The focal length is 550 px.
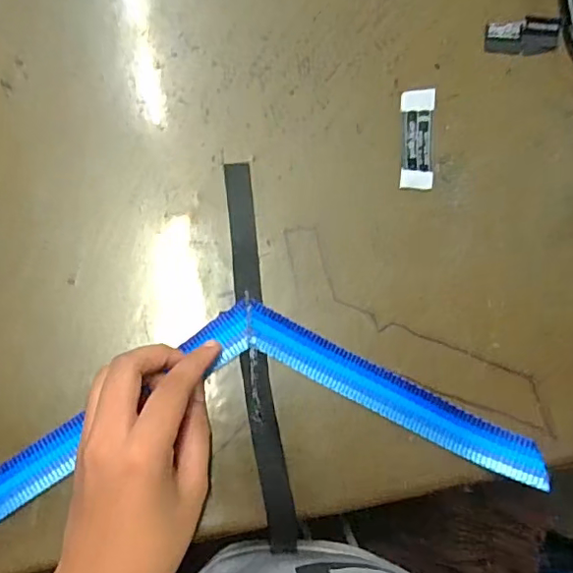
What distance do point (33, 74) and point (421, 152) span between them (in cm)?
24.6

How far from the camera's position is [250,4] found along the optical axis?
0.370 meters

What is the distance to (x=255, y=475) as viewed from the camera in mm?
301

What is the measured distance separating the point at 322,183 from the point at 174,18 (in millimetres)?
141

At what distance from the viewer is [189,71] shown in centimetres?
35.3

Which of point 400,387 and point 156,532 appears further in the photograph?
point 400,387

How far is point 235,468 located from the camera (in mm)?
303

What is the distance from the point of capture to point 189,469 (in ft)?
0.883

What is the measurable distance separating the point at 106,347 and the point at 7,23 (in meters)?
0.215

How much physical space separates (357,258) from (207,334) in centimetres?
10.3

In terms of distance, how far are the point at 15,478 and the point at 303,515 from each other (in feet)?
0.526

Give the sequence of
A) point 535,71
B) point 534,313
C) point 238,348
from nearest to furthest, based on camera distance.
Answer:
point 238,348 < point 534,313 < point 535,71

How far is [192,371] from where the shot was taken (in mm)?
275

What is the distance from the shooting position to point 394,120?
36.3 centimetres

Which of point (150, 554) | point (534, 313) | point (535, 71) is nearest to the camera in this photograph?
point (150, 554)

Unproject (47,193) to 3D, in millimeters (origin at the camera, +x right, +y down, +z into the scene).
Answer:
(-143, -55, 325)

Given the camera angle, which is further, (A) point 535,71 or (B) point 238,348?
(A) point 535,71

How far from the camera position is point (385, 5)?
38.2 centimetres

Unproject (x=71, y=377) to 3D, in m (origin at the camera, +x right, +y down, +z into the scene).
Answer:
(-0.125, 0.053, 0.307)

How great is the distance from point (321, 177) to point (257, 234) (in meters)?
0.055

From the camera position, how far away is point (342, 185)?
0.351m

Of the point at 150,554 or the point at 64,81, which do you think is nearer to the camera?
the point at 150,554

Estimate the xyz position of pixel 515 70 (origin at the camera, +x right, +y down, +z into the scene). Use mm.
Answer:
(149, -140, 384)
